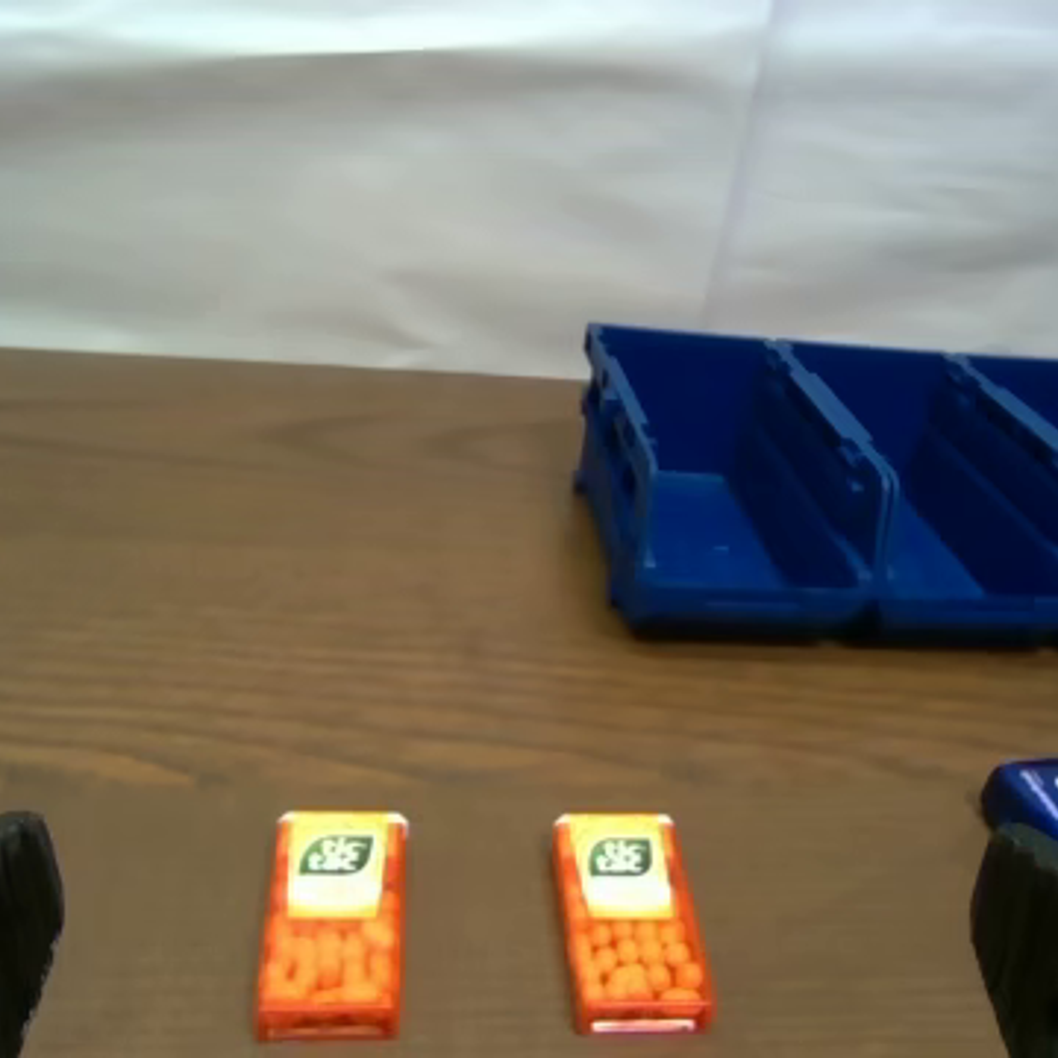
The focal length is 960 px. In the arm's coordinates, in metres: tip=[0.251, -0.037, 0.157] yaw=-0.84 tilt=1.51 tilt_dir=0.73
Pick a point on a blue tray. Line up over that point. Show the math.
Blue tray: pixel (833, 486)
Spot straight below the gripper: below the picture
Gap right in the picture ≈ 0.135 m
Gap up in the picture ≈ 0.303 m
Picture right, in the arm's axes = (cos(yaw), sin(yaw)) = (cos(-0.84), sin(-0.84)) = (0.667, -0.745)
Picture up, in the arm's axes = (-sin(yaw), cos(yaw)) = (0.745, 0.667)
Move = gap right × picture right + gap up × picture up = 0.135 × (0.667, -0.745) + 0.303 × (0.745, 0.667) = (0.316, 0.102) m
Goal = tip + move = (0.251, -0.037) + (0.316, 0.102) = (0.567, 0.065) m
Distance to move = √(0.316² + 0.102²) = 0.332 m
Lined up already (within 0.02 m)? 0.332 ≥ 0.02, so no
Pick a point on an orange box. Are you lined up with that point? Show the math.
Orange box: pixel (330, 936)
Spot straight below the gripper: below the picture
Gap right in the picture ≈ -0.035 m
Gap up in the picture ≈ 0.097 m
Picture right, in the arm's axes = (cos(yaw), sin(yaw)) = (cos(-0.84), sin(-0.84)) = (0.667, -0.745)
Picture up, in the arm's axes = (-sin(yaw), cos(yaw)) = (0.745, 0.667)
Move = gap right × picture right + gap up × picture up = -0.035 × (0.667, -0.745) + 0.097 × (0.745, 0.667) = (0.049, 0.091) m
Goal = tip + move = (0.251, -0.037) + (0.049, 0.091) = (0.300, 0.054) m
Distance to move = √(0.049² + 0.091²) = 0.103 m
Lined up (within 0.02 m)? 0.103 ≥ 0.02, so no
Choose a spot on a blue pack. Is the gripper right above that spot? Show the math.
Blue pack: pixel (1050, 794)
Spot straight below the gripper: below the picture
Gap right in the picture ≈ 0.187 m
Gap up in the picture ≈ 0.171 m
Picture right, in the arm's axes = (cos(yaw), sin(yaw)) = (cos(-0.84), sin(-0.84)) = (0.667, -0.745)
Picture up, in the arm's axes = (-sin(yaw), cos(yaw)) = (0.745, 0.667)
Move = gap right × picture right + gap up × picture up = 0.187 × (0.667, -0.745) + 0.171 × (0.745, 0.667) = (0.252, -0.025) m
Goal = tip + move = (0.251, -0.037) + (0.252, -0.025) = (0.503, -0.062) m
Distance to move = √(0.252² + (-0.025)²) = 0.253 m
Lined up (within 0.02 m)? 0.253 ≥ 0.02, so no
